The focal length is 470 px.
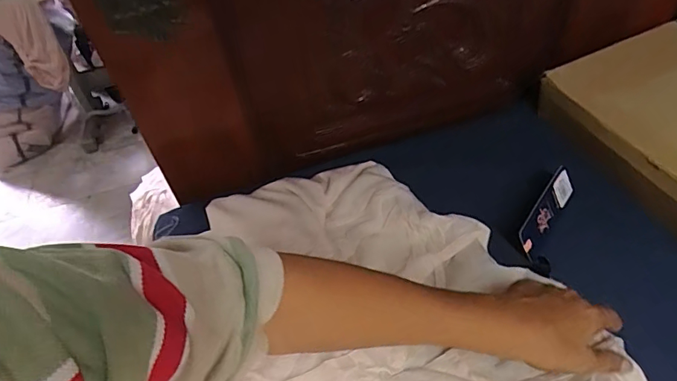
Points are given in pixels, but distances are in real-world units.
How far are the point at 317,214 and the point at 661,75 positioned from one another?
0.439 m

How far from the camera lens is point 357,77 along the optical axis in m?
0.626

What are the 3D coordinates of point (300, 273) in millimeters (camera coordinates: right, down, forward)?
(-25, 55, 314)

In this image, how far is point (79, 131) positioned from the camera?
242.7 cm

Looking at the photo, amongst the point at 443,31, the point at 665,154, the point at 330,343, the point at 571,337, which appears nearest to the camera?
the point at 330,343

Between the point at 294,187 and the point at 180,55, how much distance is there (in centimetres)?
21.4

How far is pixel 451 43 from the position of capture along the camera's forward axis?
2.087ft

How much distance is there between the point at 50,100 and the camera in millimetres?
2167

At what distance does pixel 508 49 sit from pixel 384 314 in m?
0.493

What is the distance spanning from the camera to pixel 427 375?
43.3 cm

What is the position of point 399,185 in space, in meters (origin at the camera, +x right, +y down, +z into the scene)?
(0.075, -0.006, 0.579)

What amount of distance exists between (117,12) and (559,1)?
21.71 inches

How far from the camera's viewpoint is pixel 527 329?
346mm

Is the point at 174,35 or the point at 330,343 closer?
the point at 330,343

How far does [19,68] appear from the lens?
2151 millimetres

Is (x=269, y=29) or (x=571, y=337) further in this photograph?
(x=269, y=29)

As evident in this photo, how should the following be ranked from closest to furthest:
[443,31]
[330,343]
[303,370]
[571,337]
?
[330,343], [571,337], [303,370], [443,31]

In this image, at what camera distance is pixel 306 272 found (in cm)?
31.7

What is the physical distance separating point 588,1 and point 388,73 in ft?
0.944

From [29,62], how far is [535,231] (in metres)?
2.186

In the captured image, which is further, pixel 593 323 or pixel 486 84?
pixel 486 84

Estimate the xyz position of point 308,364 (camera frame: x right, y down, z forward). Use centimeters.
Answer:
(-2.9, 16.5, 44.5)

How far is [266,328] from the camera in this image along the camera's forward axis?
0.995 feet
